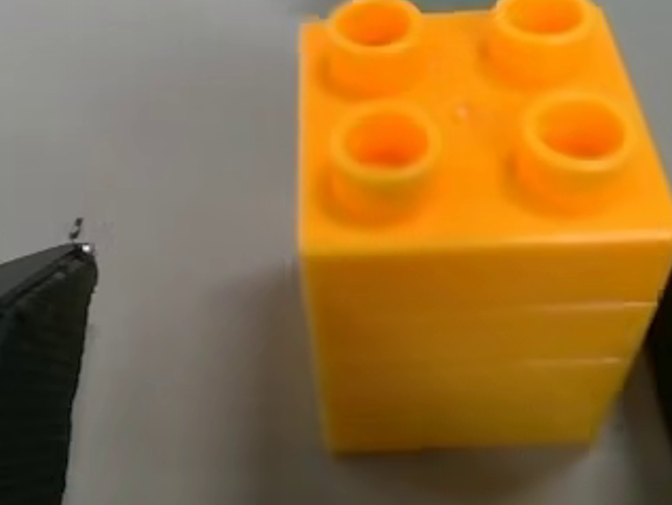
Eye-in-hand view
Prompt: So how far is point 47,309 from point 569,320?
Options: 2.0 inches | 0.7 inches | 3.4 inches | 1.2 inches
Response: 2.0 inches

Prompt: How far does point 645,461 lie from the point of view of this shot?
Options: 3.9 inches | 2.2 inches | 1.2 inches
Response: 3.9 inches

Prompt: Which of these is closer to the viewer: point 47,309 or point 170,345?
Options: point 47,309 | point 170,345
Response: point 47,309

Prompt: At what distance from the camera does point 233,241 appear?
Options: 3.4 inches | 4.8 inches
Response: 4.8 inches

Prompt: Looking at this photo, what's the depth of point 569,320?
Options: 3.0 inches | 1.4 inches | 6.5 inches
Response: 3.0 inches

Prompt: What distance is point 292,463 from the camera at?
Options: 3.9 inches | 2.3 inches
Response: 3.9 inches

